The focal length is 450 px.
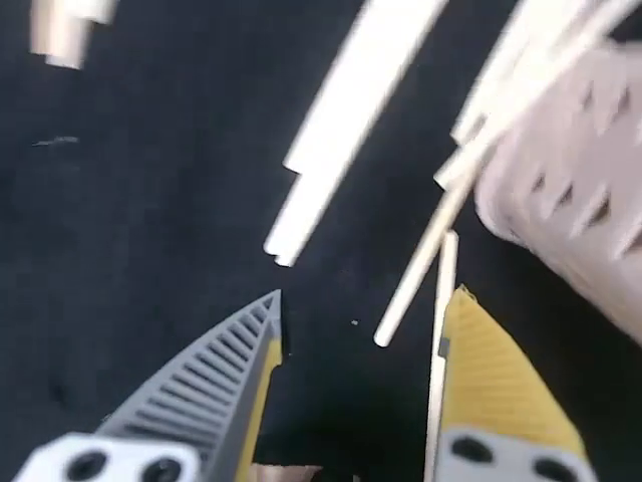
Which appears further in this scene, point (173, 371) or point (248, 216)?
point (248, 216)

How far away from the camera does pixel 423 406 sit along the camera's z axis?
8.01 inches

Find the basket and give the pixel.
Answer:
(572, 201)

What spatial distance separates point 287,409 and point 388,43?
0.521ft

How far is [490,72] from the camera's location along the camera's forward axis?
17.3 centimetres

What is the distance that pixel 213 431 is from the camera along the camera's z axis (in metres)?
0.085

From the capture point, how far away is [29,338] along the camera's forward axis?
0.198 meters

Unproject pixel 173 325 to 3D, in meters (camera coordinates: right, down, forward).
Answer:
(-0.064, 0.037, 0.196)

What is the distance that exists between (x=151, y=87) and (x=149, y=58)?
0.011m

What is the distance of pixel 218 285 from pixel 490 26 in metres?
0.147

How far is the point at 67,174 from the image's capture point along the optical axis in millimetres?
182

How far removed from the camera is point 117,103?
7.00 inches

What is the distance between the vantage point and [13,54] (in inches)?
6.82

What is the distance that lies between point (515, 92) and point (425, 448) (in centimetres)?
15.7

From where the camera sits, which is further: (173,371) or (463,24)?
(463,24)

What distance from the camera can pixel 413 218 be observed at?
0.185 m

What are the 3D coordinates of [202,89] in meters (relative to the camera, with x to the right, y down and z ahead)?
(-0.046, -0.058, 0.176)
